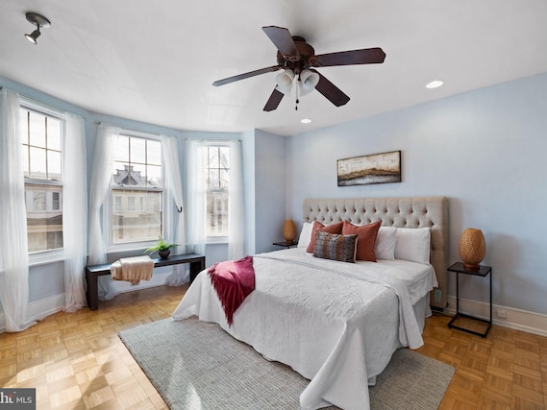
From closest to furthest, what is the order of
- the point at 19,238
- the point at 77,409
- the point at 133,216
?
the point at 77,409, the point at 19,238, the point at 133,216

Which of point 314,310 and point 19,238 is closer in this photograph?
point 314,310

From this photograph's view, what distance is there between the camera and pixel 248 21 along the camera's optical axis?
1.69 meters

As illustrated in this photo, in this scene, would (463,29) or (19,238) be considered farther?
(19,238)

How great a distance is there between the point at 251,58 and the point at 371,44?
0.96 m

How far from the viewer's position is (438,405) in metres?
1.56

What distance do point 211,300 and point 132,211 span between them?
7.06ft

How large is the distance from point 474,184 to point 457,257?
85 centimetres

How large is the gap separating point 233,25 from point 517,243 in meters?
3.29

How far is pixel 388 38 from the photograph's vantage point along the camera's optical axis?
6.11 feet

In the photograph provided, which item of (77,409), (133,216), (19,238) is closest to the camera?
(77,409)

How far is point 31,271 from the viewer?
289 cm

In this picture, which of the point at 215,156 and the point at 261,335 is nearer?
the point at 261,335

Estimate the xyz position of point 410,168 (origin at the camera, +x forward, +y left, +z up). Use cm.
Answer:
(320, -176, 47)

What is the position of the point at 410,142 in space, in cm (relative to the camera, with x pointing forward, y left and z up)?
(319, -176, 80)

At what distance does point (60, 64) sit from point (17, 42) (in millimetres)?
300

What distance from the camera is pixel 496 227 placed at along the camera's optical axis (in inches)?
103

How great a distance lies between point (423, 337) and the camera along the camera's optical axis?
7.91 ft

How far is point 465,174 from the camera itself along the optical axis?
279 cm

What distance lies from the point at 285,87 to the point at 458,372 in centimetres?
251

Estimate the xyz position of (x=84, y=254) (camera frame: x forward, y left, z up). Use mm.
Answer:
(3302, 2463, -652)

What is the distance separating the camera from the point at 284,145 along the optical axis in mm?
4705

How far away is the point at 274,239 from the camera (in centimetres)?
452
